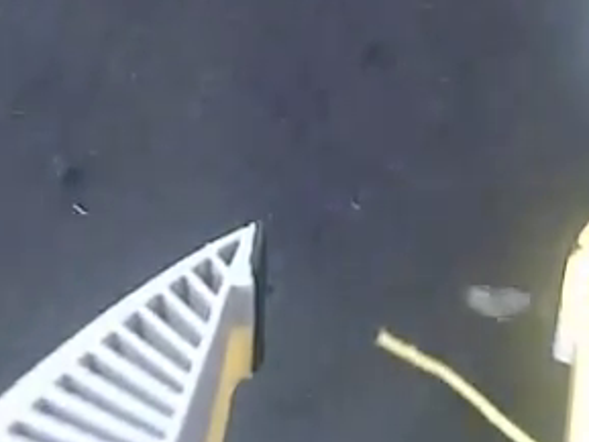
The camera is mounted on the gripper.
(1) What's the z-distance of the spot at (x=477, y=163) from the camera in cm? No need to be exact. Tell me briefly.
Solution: The spot at (x=477, y=163) lies at roughly 19cm from the camera.
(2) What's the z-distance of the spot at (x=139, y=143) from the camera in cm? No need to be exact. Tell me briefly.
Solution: The spot at (x=139, y=143) lies at roughly 20cm from the camera.
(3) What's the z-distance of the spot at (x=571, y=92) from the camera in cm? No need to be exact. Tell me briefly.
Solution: The spot at (x=571, y=92) lies at roughly 18cm from the camera.
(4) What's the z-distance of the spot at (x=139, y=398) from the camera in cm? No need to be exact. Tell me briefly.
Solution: The spot at (x=139, y=398) lies at roughly 10cm from the camera.
